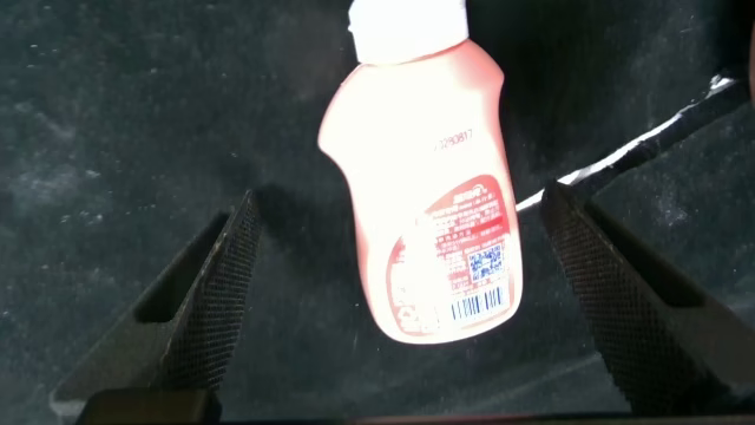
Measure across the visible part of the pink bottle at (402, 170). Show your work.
Actual size ≈ 4.4 cm
Endpoints: (345, 177), (507, 160)
Apparent size = √((507 - 345)² + (177 - 160)²) = 163 px
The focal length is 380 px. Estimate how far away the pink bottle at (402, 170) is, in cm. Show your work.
Depth = focal length × actual size / apparent size = 380 × 4.4 / 163 = 10.3 cm
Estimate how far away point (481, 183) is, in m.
0.099
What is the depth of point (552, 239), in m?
0.115
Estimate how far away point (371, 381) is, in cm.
17.6
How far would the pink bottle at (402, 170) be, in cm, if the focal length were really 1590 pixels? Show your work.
Depth = focal length × actual size / apparent size = 1590 × 4.4 / 163 = 42.9 cm
